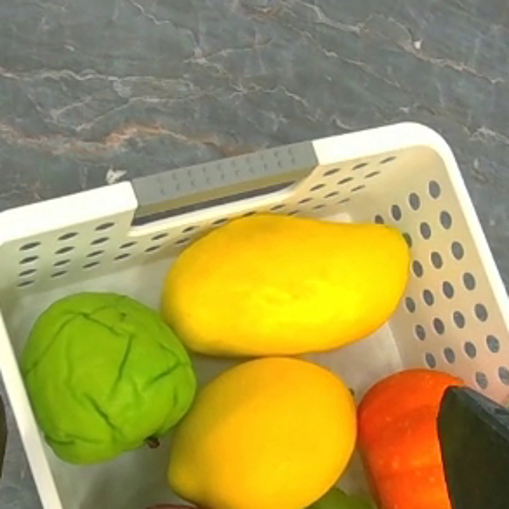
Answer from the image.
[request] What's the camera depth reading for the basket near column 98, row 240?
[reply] ~303 mm
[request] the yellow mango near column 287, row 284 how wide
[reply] ~61 mm
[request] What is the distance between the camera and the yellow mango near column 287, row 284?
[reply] ~322 mm
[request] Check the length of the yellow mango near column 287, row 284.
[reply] ~112 mm
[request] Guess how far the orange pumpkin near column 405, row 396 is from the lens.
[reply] ~320 mm
